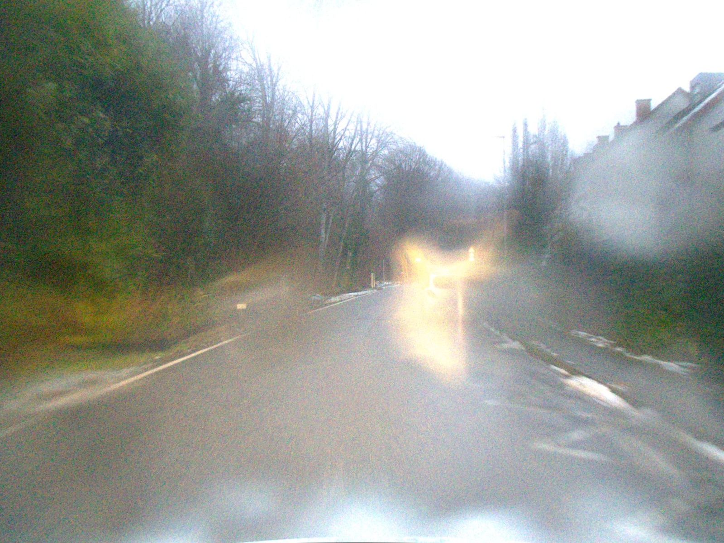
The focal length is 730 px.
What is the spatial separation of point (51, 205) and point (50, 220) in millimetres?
295

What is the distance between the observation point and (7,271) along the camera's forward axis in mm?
10302

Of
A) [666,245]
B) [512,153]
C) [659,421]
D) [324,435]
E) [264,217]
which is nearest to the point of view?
[324,435]

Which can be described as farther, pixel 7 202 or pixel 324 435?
pixel 7 202

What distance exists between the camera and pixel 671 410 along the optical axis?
759 cm

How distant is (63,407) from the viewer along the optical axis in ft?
26.8

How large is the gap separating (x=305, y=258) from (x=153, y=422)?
3577cm

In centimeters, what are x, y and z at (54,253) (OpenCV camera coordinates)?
(-478, -27, 1133)

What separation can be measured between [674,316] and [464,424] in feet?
18.2

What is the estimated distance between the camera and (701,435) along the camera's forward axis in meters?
6.85

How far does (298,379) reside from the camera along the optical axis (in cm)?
1045

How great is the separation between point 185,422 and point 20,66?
5940 mm

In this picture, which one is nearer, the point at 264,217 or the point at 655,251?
the point at 655,251

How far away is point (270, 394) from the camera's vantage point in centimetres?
916

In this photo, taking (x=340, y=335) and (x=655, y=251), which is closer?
(x=655, y=251)

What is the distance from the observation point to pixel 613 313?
44.4 ft

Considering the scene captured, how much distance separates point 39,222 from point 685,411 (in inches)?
358

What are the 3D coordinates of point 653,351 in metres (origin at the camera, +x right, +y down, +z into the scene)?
(4.81, 1.26, 12.09)

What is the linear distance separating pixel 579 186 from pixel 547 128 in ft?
23.7

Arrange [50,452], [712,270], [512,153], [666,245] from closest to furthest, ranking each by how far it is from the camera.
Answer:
[50,452]
[712,270]
[666,245]
[512,153]

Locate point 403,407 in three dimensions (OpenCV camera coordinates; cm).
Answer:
(47, 146, 827)

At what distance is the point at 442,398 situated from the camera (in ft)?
29.3

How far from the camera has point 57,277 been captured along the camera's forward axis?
12098 mm
